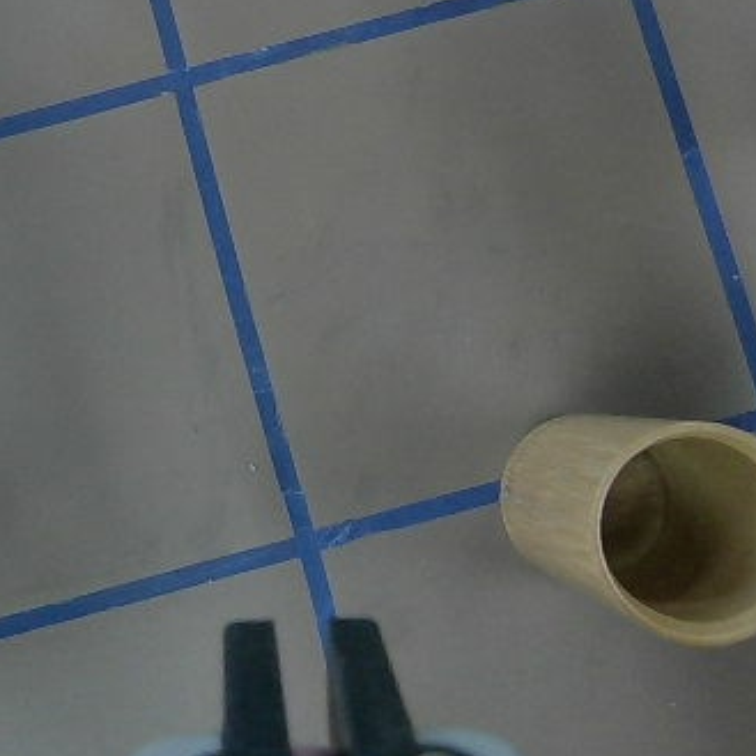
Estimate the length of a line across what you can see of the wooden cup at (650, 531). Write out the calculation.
True span ≈ 7.8 cm
Edges: (609, 606), (711, 423)
Span in pixels = √((711 − 609)² + (606 − 423)²) = 210 px
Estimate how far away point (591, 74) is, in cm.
53.8
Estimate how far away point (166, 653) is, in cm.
51.5
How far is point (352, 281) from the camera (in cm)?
52.9
